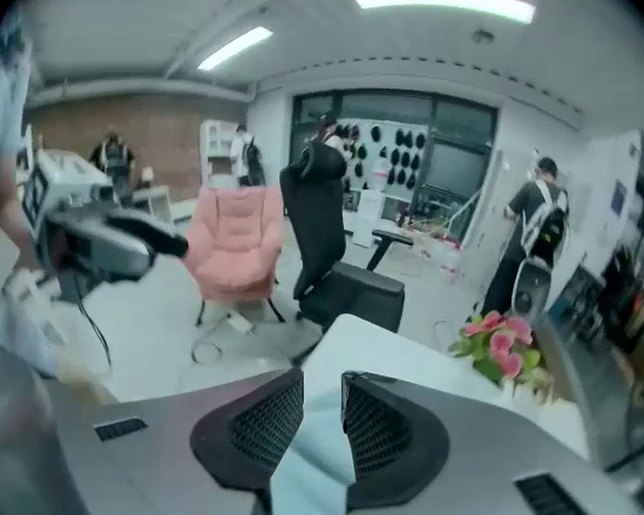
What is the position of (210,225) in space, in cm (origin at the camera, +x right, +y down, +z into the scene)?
(-79.6, -24.7, 121.1)

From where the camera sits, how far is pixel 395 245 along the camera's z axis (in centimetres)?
261.1

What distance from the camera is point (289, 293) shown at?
5.033ft

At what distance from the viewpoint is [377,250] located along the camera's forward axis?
1.088m

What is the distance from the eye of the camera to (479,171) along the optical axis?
6.920 feet

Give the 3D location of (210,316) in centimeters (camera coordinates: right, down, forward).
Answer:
(-81.6, 41.2, 117.3)

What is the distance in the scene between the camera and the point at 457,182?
2.328m

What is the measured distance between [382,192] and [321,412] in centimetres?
283.3

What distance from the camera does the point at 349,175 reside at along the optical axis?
3.231m

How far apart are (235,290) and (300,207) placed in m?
0.644

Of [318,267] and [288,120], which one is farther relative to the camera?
[288,120]

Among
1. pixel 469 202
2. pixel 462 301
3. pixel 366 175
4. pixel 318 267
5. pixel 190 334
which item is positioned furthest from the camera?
pixel 366 175

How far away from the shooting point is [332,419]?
174mm

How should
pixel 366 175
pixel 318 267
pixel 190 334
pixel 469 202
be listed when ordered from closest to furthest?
pixel 318 267 < pixel 190 334 < pixel 469 202 < pixel 366 175

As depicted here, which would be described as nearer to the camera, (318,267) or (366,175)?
(318,267)

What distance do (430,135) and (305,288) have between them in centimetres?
304.2

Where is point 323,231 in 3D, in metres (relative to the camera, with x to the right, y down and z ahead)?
(0.009, -0.126, 0.884)

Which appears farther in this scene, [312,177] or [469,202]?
[469,202]

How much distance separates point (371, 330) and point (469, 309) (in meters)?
2.146

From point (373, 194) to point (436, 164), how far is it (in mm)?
1159

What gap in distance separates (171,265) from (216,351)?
1322 mm

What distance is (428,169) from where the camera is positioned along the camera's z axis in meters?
2.514

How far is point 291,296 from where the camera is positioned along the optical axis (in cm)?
149.3
